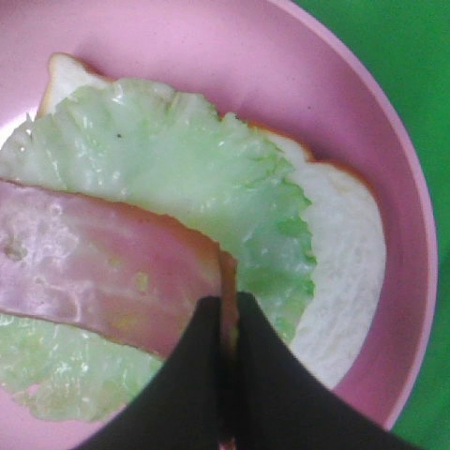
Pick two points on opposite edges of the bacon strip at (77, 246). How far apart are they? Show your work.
Real span ~ 3.8 cm
Opposite edges: (57, 321), (91, 197)
Span in the image = sqrt((91 - 57)**2 + (321 - 197)**2) = 129 px
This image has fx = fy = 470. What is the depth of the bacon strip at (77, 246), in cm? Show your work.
Distance from the camera = focal length * real span / span in the image = 470 * 3.8 / 129 = 13.8 cm
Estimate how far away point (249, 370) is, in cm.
8.3
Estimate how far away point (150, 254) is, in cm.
13.6
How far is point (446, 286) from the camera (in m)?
0.20
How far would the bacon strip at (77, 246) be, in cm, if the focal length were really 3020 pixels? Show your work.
Distance from the camera = focal length * real span / span in the image = 3020 * 3.8 / 129 = 89.0 cm
